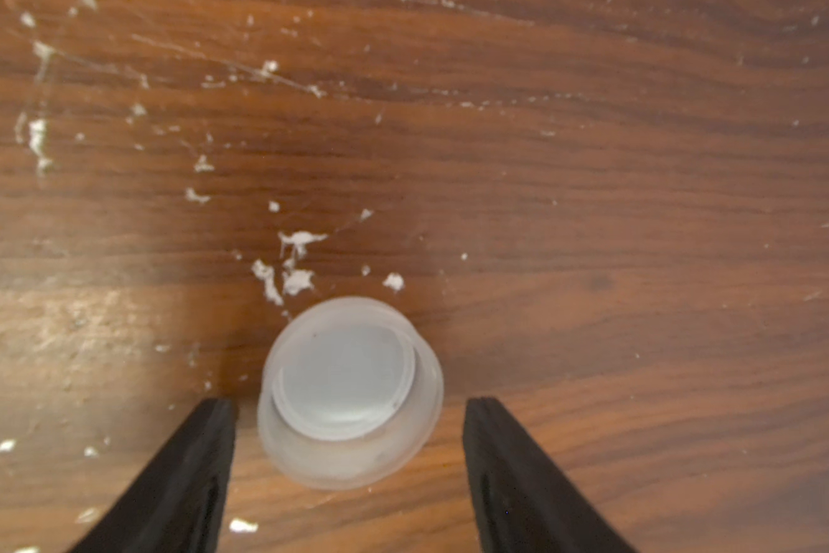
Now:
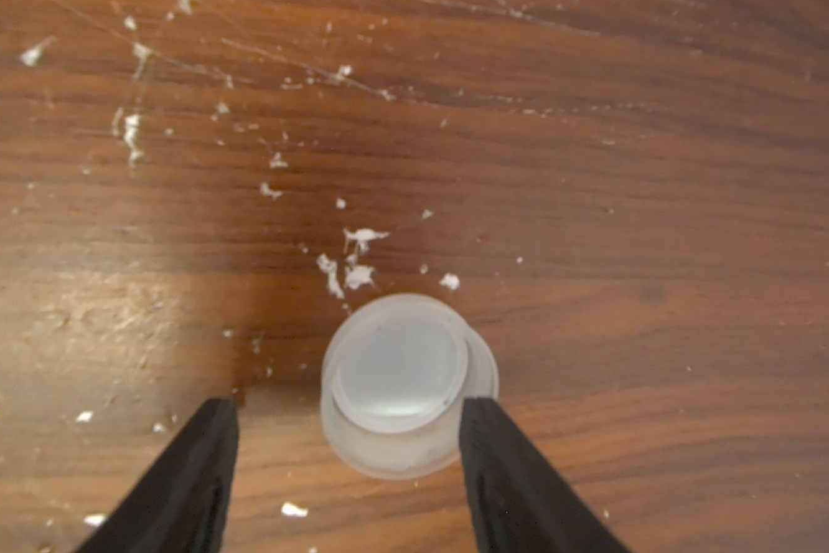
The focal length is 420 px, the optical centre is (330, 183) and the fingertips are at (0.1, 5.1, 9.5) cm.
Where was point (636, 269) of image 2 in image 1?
[582, 260]
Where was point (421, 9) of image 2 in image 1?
out of view
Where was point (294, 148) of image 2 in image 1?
[219, 150]
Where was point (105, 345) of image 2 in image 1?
[24, 369]
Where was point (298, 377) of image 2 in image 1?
[238, 389]
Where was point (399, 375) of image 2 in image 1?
[345, 381]
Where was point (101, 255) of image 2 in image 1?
[12, 273]
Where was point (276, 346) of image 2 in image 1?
[213, 358]
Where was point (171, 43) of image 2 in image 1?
[76, 41]
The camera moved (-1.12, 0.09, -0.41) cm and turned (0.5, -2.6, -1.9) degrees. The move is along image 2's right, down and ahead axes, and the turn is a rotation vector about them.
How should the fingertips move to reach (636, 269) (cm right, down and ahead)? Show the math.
Match in image 1: (582, 260)
Lens distortion: small
Without the rotation = (582, 260) rotated by (-0.5, 2.6, 1.9) degrees = (606, 275)
Shift in x = 606 - 636 = -30 px
Pixels from centre = 606 - 330 = 276 px
Depth = (focal length · move right - pixels from centre · move ahead) / shift = (420 · (-1.12) - 276 · (-0.41)) / (-30) = (-470.4 - (-113.16)) / (-30) = -357.24 / (-30) = 11.9 cm
Right of the camera = (x - centre x) · depth / focal length = (636 - 330) · 11.9 / 420 = 8.7 cm
Down from the camera = (y - centre y) · depth / focal length = (269 - 183) · 11.9 / 420 = 2.4 cm
From the fingertips = (right, down, depth) - fingertips = (8.7, 2.4, 11.9) - (0.1, 5.1, 9.5) = (8.6, -2.7, 2.4) cm
Between the fingers? no
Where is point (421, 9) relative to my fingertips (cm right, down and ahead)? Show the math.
Match in image 1: out of view, so can't triangulate
Estimated depth ≈ 9.3 cm
Right of the camera ≈ 2.0 cm
Down from the camera ≈ -3.6 cm
From the fingertips = (right, down, depth) - fingertips = (2.0, -3.6, 9.3) - (0.1, 5.1, 9.5) = (1.9, -8.7, -0.2) cm
Between the fingers? no
